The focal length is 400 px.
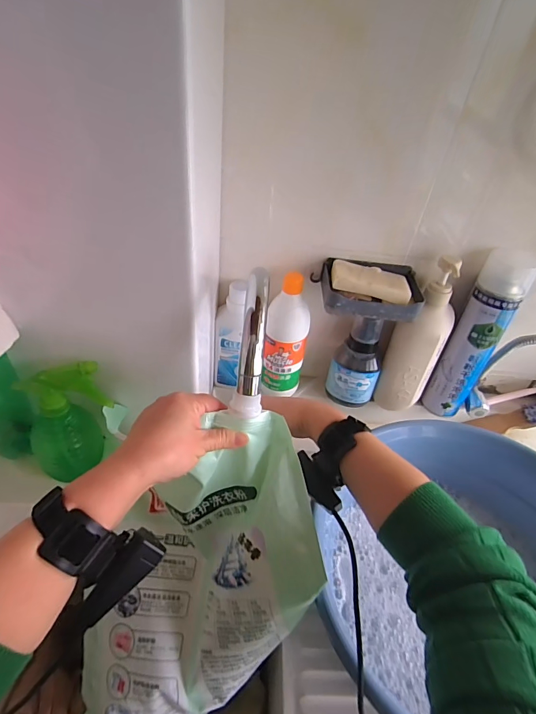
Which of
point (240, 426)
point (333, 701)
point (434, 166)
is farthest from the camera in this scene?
point (434, 166)

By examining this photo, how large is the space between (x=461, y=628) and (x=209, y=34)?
545mm

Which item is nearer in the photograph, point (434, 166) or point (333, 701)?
point (333, 701)

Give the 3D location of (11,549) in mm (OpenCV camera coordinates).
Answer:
(-170, 127, 263)

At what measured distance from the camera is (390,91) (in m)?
0.43

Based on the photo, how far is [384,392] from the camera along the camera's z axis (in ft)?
2.13

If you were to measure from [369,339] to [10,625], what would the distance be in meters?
0.51

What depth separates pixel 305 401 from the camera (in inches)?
17.93

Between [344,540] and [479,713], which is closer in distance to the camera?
[479,713]

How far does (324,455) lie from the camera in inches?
16.85

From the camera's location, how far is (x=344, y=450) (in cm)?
40.5

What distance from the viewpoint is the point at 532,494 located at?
20.35 inches

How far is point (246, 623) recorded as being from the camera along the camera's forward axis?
15.38 inches

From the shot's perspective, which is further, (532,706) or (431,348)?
(431,348)

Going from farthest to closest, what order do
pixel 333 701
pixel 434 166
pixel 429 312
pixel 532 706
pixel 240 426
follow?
pixel 429 312 → pixel 434 166 → pixel 333 701 → pixel 240 426 → pixel 532 706

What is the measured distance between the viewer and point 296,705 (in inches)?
16.66

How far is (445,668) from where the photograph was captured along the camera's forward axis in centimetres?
25.4

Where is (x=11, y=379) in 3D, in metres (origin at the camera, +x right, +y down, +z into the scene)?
(-0.317, 0.027, 0.490)

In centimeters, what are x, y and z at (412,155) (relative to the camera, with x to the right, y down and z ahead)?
(17.5, -24.4, 48.2)

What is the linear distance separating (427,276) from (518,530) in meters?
0.37

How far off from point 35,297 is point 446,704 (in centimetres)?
53.0

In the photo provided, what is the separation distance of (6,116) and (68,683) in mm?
642

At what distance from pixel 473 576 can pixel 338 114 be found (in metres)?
0.48
